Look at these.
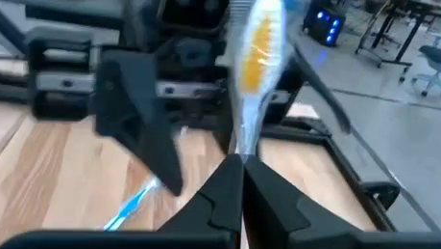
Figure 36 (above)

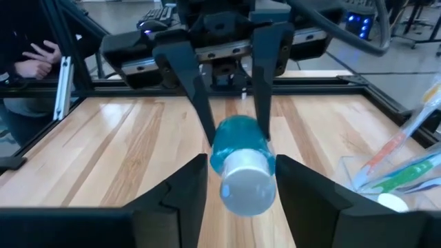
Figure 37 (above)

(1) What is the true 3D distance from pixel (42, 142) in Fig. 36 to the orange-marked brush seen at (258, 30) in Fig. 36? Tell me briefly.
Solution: Roughly 0.470 m in a straight line.
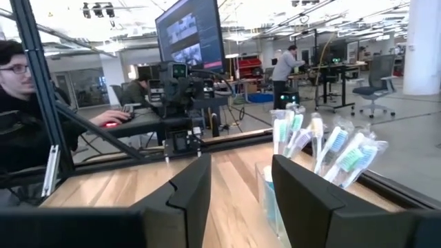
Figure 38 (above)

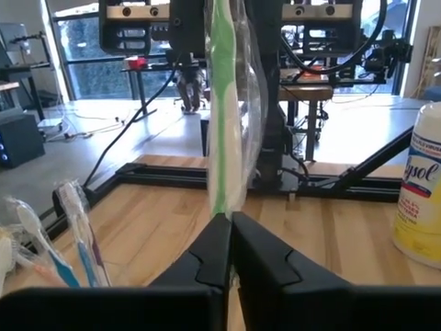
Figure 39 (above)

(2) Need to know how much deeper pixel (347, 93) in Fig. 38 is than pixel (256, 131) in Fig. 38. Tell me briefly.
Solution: Pixel (347, 93) in Fig. 38 sits 4.268 m further back.
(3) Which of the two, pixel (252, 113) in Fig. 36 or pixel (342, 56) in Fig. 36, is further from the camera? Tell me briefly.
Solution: That's pixel (342, 56) in Fig. 36.
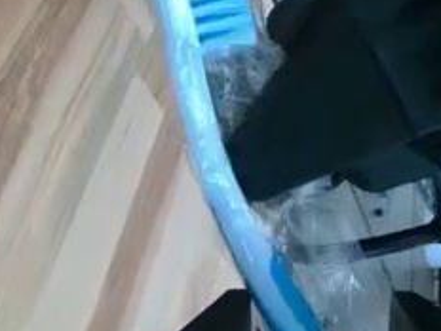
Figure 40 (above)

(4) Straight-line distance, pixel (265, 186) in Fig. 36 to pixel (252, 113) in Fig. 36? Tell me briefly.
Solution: Looks like 0.039 m.
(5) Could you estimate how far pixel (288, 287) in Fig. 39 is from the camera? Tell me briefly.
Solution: Close to 0.057 m.
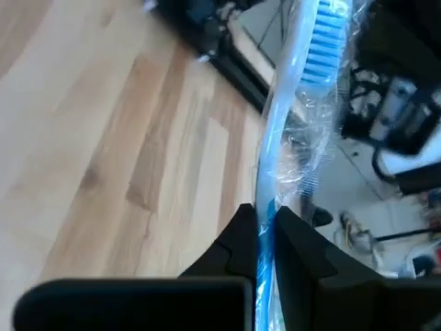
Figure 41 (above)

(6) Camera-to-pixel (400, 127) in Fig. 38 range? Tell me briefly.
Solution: Approximately 3.433 m.
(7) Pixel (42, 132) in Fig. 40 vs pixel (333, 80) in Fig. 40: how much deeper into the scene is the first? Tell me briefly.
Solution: Pixel (42, 132) in Fig. 40 sits 0.243 m further back.
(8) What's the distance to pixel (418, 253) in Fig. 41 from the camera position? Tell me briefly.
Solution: The camera is 3.452 m from pixel (418, 253) in Fig. 41.
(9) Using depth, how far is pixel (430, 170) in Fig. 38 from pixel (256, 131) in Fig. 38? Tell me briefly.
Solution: approx 2.276 m
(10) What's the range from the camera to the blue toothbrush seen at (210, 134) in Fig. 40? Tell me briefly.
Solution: Its depth is about 0.106 m.
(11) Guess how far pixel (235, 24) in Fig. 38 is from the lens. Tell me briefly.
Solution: Estimated at 5.209 m.
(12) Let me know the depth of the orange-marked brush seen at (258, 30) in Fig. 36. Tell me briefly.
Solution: Approximately 0.107 m.
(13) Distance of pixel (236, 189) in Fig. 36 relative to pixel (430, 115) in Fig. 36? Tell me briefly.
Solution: 4.176 m or so.
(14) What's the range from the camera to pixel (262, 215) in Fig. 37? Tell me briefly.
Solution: Close to 0.294 m.
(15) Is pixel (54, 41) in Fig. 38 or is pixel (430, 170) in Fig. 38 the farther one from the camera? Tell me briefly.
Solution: Pixel (54, 41) in Fig. 38.
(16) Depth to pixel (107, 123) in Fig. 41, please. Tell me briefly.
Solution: I'd estimate 0.304 m.
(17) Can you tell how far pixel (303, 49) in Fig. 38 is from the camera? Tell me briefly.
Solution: I'd say 5.328 m.
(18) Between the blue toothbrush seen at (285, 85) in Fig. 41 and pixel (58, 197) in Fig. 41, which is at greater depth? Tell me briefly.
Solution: Pixel (58, 197) in Fig. 41 is deeper.
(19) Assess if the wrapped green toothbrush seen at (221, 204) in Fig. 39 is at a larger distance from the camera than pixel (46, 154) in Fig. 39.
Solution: No.
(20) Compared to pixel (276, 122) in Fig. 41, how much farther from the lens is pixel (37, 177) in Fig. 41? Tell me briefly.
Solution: About 0.148 m further away.
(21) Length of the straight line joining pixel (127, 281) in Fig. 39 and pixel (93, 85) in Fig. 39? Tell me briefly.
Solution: The distance is about 5.423 m.
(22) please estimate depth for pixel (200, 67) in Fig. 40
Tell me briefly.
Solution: About 0.111 m.
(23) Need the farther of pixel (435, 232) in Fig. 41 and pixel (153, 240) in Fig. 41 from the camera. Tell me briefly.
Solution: Pixel (435, 232) in Fig. 41 is further.
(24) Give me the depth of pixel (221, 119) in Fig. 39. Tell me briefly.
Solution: Approximately 0.122 m.
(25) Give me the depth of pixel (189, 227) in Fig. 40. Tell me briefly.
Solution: Maybe 0.492 m.
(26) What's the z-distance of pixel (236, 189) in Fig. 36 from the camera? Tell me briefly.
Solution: Roughly 0.078 m.
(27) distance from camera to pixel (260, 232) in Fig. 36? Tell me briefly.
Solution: Its depth is about 0.080 m.
